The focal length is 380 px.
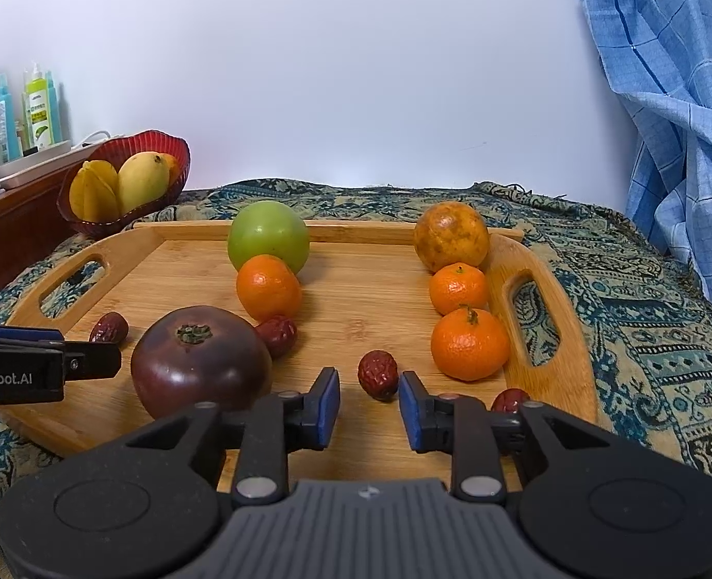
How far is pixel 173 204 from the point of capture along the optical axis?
51.7 centimetres

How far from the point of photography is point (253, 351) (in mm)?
161

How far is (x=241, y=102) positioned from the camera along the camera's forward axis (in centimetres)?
61.2

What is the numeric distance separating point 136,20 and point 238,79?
28.6cm

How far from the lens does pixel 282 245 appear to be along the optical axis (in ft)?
0.81

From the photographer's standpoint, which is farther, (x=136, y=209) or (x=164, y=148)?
(x=164, y=148)

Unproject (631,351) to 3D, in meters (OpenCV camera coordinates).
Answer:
(0.183, 0.042, 0.206)

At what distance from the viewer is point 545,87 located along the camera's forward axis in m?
0.53

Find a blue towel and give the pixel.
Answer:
[695,110]

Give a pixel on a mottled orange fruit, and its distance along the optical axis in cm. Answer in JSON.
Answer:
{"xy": [451, 237], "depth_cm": 25.2}

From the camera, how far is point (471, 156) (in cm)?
61.4

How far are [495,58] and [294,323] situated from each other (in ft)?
1.87

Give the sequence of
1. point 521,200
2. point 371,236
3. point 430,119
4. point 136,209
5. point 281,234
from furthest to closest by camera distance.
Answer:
point 430,119, point 521,200, point 136,209, point 371,236, point 281,234

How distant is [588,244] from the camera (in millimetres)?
368

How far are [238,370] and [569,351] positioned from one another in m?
0.15

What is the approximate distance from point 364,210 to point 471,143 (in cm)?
29.1

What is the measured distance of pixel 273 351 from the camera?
0.665 feet

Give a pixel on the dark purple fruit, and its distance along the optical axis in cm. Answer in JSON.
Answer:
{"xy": [201, 360], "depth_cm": 14.7}

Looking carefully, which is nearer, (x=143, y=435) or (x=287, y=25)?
(x=143, y=435)

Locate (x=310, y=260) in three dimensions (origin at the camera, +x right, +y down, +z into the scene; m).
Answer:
(-0.036, -0.023, 0.307)
